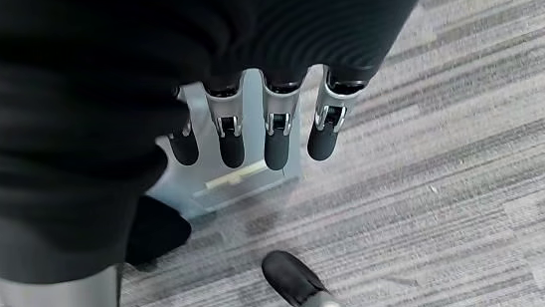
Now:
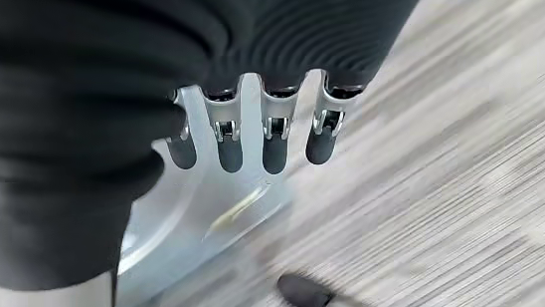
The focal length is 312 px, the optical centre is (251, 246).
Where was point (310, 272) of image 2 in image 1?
[300, 257]
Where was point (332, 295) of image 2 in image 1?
[319, 287]
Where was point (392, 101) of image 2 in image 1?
[440, 89]
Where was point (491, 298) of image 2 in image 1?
out of view
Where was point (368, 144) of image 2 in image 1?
[400, 132]
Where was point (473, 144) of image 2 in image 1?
[511, 162]
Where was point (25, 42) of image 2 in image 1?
on the gripper
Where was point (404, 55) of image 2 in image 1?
[469, 38]
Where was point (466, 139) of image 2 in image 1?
[505, 155]
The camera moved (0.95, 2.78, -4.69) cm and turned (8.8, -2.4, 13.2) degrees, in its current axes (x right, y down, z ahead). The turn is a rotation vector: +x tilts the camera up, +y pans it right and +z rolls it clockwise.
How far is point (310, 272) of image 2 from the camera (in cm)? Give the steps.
Match in image 1: (300, 257)
Lens distortion: small
With the camera's turn undone = (300, 257) rotated by (-8.8, 2.4, -13.2) degrees = (321, 292)
Disparity in y = 292 - 272 = 20 px
Pixels from centre = 292 - 246 = 46 px
Depth = (focal length * move down - pixels from centre * move ahead) / disparity = (312 * 2.78 - 46 * (-4.69)) / 20 = (867.36 - (-215.74)) / 20 = 1083.1 / 20 = 54.2 cm
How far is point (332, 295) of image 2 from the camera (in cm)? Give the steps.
Match in image 1: (319, 287)
Lens distortion: small
With the camera's turn undone = (319, 287) rotated by (-8.8, 2.4, -13.2) degrees = (348, 318)
Disparity in y = 318 - 295 = 23 px
Pixels from centre = 318 - 246 = 72 px
Depth = (focal length * move down - pixels from centre * move ahead) / disparity = (312 * 2.78 - 72 * (-4.69)) / 23 = (867.36 - (-337.68)) / 23 = 1205.04 / 23 = 52.4 cm
